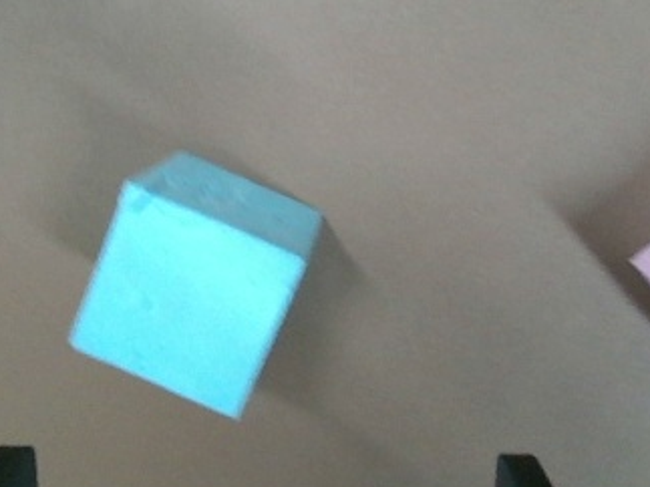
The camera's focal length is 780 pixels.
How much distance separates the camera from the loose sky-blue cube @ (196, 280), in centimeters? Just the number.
24.1
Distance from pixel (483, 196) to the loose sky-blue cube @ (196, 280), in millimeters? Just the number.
113
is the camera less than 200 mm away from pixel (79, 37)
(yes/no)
no
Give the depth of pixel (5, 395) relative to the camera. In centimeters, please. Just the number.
32.9
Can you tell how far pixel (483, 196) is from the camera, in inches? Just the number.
11.4
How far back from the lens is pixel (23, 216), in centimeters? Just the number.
30.6
